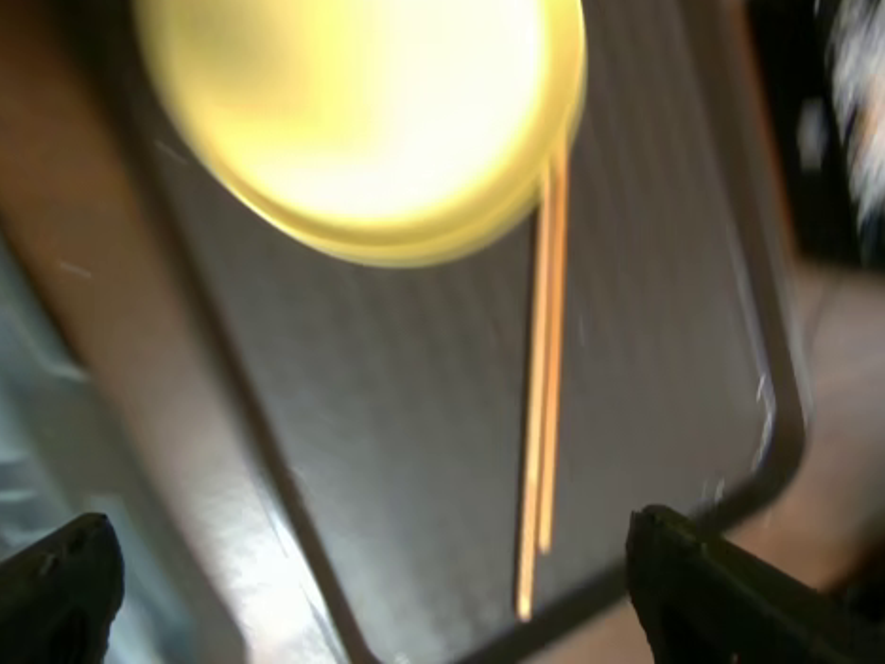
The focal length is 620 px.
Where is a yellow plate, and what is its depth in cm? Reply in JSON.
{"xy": [373, 99], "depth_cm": 26.1}
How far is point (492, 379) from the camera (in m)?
0.304
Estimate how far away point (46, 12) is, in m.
0.230
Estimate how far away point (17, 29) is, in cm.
22.7
